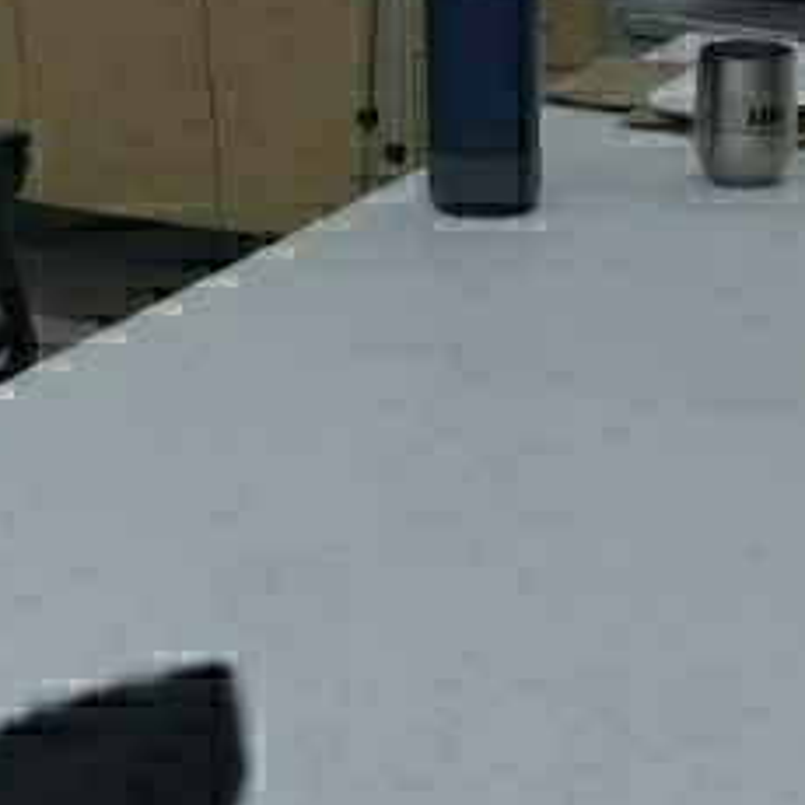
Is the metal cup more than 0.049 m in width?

yes

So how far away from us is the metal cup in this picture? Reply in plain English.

Roughly 1.74 m from the viewpoint.

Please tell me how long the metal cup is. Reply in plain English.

Probably 0.11 m.

